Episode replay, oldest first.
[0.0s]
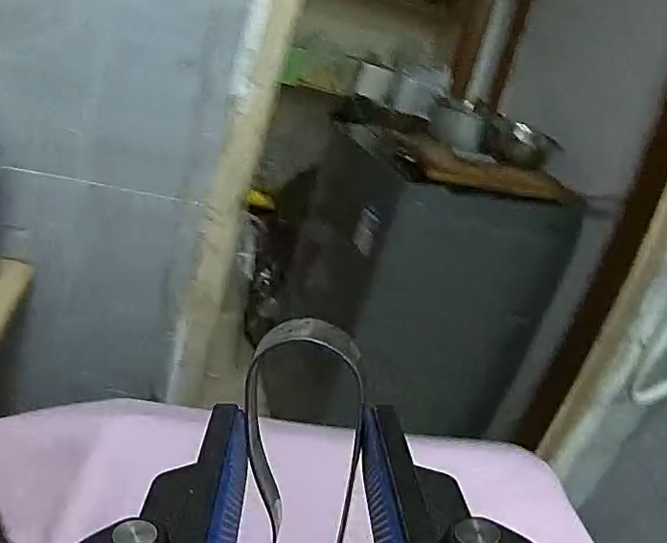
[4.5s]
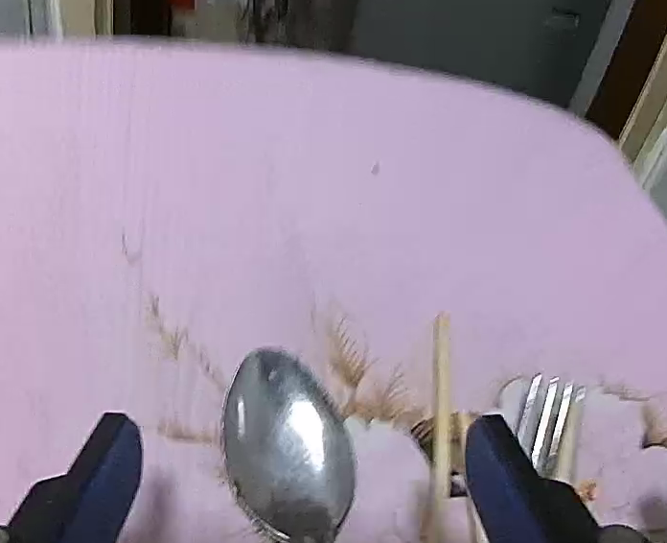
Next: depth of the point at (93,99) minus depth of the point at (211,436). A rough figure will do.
By about 66mm.
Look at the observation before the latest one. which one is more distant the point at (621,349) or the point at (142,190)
It's the point at (621,349).
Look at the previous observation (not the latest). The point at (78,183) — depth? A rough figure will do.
Somewhere near 645mm.
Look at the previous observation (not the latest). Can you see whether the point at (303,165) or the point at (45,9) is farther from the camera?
The point at (303,165) lies farther out.
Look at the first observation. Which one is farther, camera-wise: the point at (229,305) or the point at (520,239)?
the point at (229,305)
